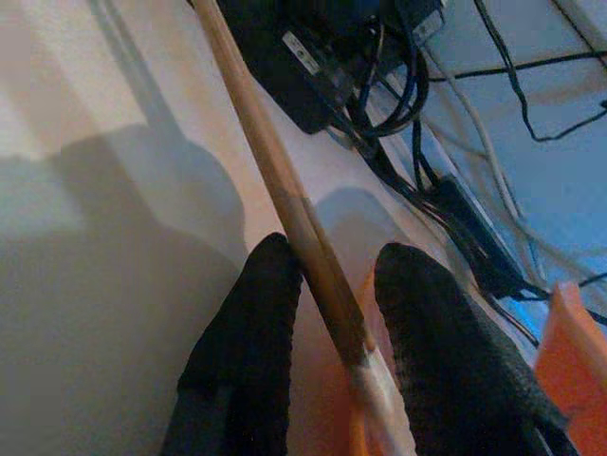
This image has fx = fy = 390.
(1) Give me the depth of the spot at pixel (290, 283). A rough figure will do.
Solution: 3 inches.
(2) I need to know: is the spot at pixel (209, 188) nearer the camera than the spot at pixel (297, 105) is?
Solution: Yes.
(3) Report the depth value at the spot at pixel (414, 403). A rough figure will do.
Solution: 3 inches.
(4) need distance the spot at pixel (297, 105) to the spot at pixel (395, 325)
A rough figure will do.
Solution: 6 inches.
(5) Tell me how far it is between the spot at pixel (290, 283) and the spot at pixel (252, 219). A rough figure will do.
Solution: 2 inches.
